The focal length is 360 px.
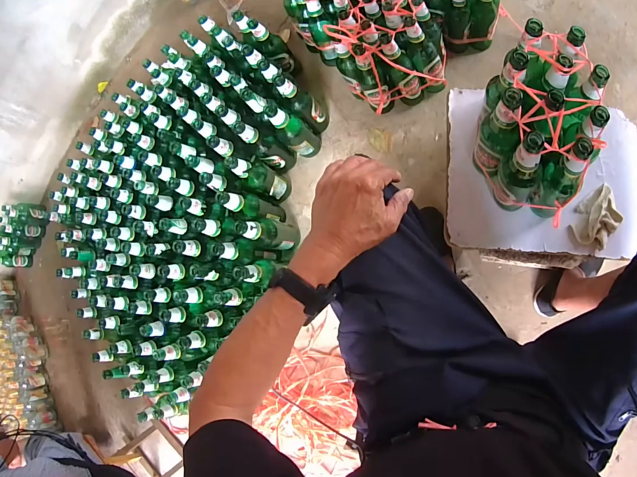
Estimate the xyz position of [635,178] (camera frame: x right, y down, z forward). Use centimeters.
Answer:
(64.0, -12.7, 50.0)

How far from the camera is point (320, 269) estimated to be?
376 mm

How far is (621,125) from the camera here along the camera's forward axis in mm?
517

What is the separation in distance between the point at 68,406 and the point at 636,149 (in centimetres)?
225.9

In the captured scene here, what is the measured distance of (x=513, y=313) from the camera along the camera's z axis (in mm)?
756

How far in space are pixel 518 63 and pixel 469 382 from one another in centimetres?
42.0

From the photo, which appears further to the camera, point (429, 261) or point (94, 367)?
point (94, 367)

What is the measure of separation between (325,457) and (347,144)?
85.0cm

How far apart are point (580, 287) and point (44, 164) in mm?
1981

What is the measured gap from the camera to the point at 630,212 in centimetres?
49.9

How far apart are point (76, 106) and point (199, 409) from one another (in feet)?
4.985

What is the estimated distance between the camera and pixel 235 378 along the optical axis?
0.344 metres

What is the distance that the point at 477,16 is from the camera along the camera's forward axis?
706mm

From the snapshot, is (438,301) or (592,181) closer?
(438,301)

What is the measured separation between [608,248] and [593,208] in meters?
0.086

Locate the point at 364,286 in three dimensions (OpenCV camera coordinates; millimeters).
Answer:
(55, 58, 426)

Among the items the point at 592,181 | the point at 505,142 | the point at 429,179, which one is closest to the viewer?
the point at 505,142

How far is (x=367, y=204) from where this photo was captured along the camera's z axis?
37.6 centimetres

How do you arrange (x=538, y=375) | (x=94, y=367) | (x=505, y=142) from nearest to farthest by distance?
1. (x=538, y=375)
2. (x=505, y=142)
3. (x=94, y=367)

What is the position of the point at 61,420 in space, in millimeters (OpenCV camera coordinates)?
(-1313, 901, 1262)

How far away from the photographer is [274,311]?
1.210ft

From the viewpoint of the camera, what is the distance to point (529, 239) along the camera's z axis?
584 millimetres
